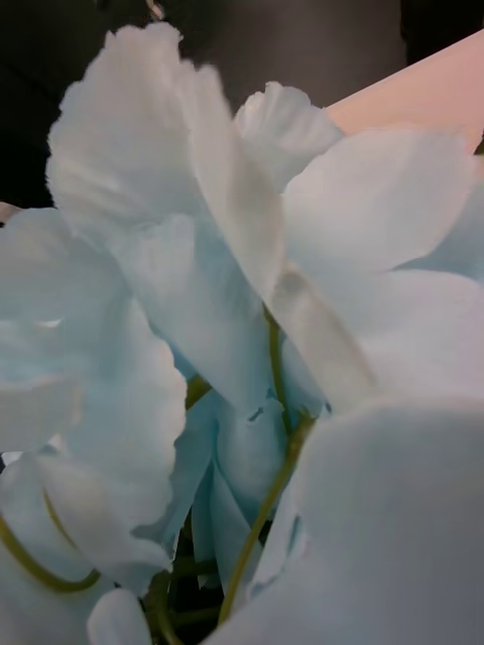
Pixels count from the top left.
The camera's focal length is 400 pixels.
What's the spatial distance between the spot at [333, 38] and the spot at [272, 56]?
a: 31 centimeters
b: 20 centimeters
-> b
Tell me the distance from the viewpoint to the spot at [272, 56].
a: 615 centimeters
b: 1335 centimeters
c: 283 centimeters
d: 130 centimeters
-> d
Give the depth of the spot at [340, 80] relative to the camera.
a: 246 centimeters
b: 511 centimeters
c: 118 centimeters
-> c
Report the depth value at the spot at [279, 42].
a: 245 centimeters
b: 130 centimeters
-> b
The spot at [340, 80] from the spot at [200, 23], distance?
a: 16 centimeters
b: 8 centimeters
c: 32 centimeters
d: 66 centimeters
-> d
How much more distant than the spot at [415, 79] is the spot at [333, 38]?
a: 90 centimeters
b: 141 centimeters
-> a
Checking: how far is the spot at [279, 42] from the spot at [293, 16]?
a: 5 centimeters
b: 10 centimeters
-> b
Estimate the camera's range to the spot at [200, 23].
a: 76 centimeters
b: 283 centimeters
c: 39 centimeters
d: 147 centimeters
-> d
